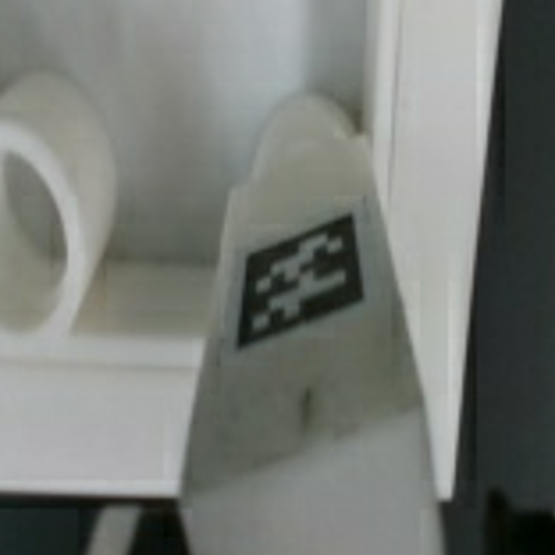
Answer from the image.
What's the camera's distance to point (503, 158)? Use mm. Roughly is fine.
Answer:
152 mm
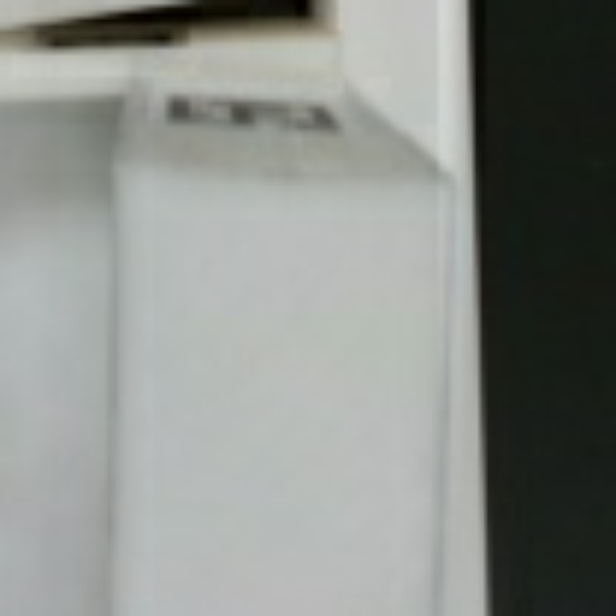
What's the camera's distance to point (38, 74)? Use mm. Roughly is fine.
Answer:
134 mm
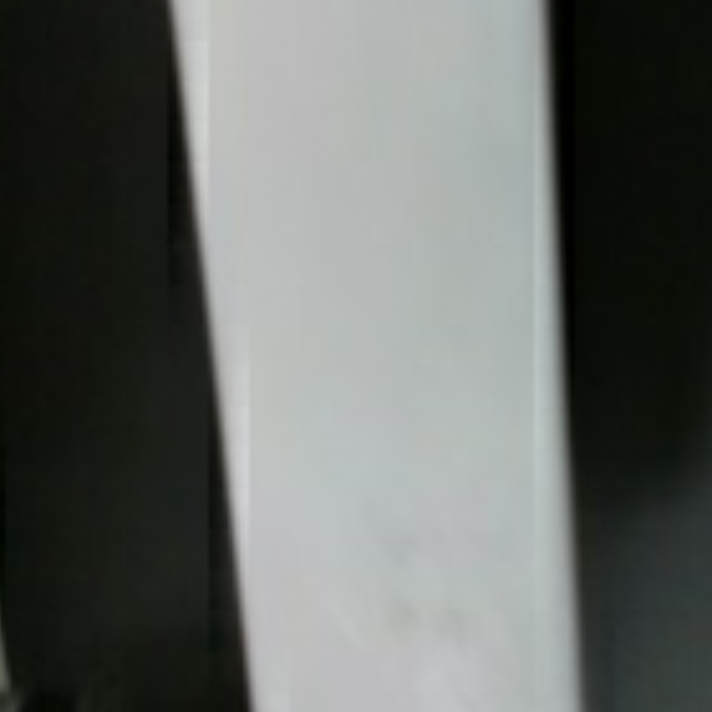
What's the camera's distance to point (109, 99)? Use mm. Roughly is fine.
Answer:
98 mm
